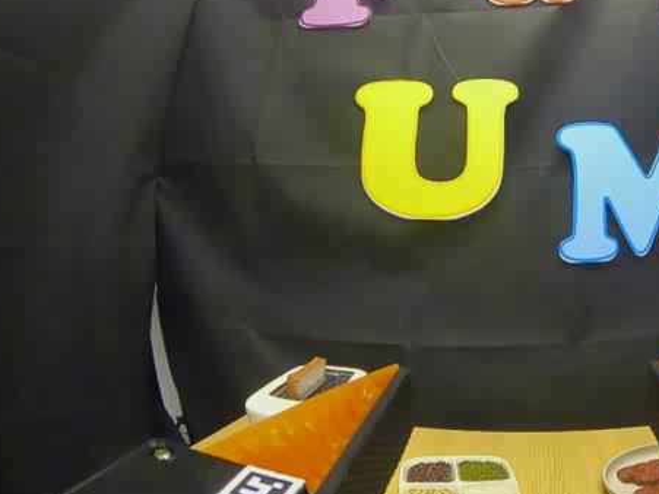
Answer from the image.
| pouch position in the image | Not in frame |
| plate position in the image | column 643, row 481 |
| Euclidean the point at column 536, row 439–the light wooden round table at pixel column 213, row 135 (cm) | Can't see any light wooden round table |
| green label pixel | Not in this picture |
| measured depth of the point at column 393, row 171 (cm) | 85 |
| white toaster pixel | column 297, row 388 |
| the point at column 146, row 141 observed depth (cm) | 97 |
